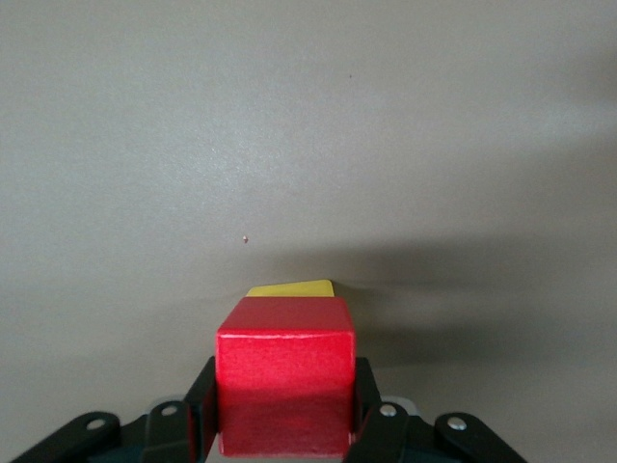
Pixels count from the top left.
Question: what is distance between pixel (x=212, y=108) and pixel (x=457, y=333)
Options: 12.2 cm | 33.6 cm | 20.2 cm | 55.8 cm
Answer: 20.2 cm

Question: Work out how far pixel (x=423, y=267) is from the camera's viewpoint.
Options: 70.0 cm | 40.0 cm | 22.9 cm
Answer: 22.9 cm

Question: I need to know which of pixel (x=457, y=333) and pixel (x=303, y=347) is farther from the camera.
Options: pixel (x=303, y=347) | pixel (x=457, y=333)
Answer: pixel (x=457, y=333)

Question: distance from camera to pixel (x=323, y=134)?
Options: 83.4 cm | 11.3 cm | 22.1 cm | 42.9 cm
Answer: 22.1 cm

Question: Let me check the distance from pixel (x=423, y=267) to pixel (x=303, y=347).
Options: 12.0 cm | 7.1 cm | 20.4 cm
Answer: 12.0 cm

